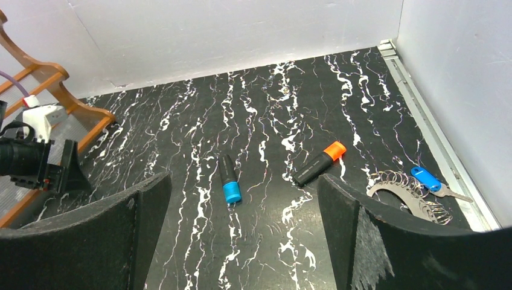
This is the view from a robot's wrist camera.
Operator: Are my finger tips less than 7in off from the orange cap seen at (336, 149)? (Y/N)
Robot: N
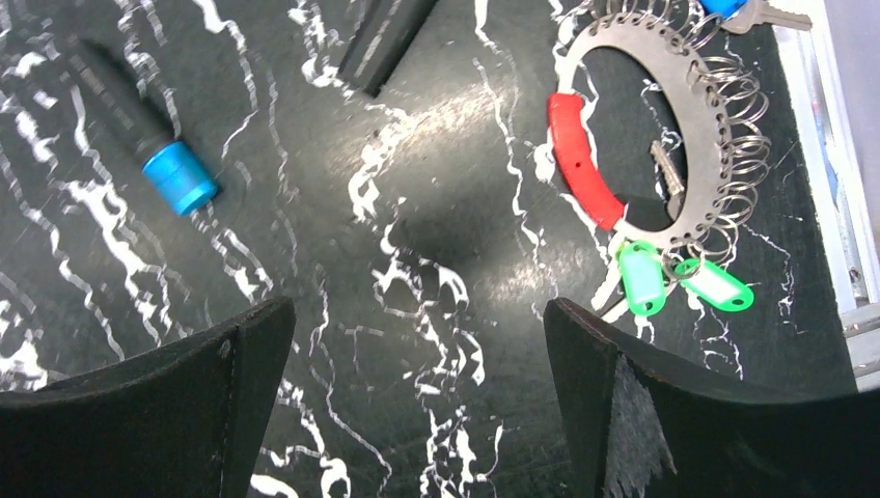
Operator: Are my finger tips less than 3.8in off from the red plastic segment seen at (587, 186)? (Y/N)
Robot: N
